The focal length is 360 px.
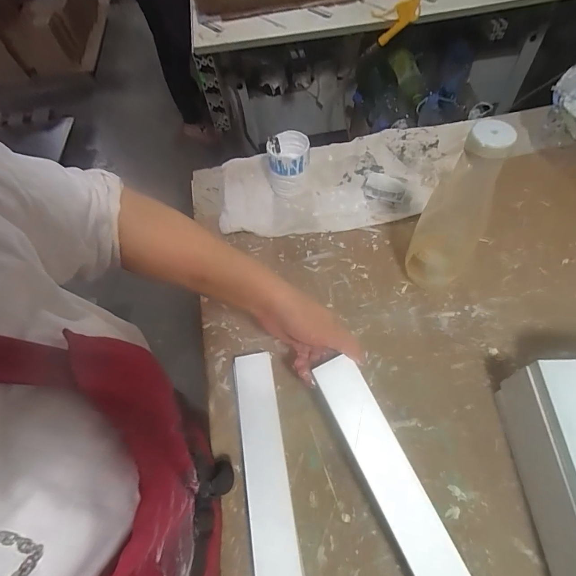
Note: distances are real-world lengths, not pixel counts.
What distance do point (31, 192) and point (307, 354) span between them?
26.9cm

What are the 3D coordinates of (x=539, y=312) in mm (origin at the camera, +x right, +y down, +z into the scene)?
(335, 33, 459)

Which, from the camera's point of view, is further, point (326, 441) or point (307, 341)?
point (326, 441)

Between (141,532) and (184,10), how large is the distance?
1.984 m

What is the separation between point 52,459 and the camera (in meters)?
0.184

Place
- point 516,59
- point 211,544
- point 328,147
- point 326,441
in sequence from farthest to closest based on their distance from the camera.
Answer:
1. point 516,59
2. point 328,147
3. point 326,441
4. point 211,544

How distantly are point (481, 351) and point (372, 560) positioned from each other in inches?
10.47

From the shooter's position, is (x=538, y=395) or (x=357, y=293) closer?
(x=538, y=395)

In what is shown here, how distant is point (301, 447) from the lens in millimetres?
399

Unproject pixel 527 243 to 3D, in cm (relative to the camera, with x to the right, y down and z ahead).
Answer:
(36.0, -6.6, 51.7)

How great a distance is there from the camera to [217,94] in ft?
3.848

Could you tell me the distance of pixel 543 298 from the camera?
46.9 centimetres

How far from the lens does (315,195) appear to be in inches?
23.72

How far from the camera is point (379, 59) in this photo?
125.7 centimetres

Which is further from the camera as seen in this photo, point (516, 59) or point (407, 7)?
point (516, 59)

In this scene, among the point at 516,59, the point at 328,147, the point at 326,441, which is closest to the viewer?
the point at 326,441

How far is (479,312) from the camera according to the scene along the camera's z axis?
46.9 centimetres

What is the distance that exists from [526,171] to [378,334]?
39.2cm

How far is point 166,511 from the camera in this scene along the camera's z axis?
21.1cm

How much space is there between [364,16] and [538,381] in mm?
1150

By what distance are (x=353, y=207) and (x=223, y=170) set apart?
0.256 m

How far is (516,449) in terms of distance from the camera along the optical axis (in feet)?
1.215

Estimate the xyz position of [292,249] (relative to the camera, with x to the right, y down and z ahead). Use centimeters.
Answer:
(0.8, -5.9, 55.1)
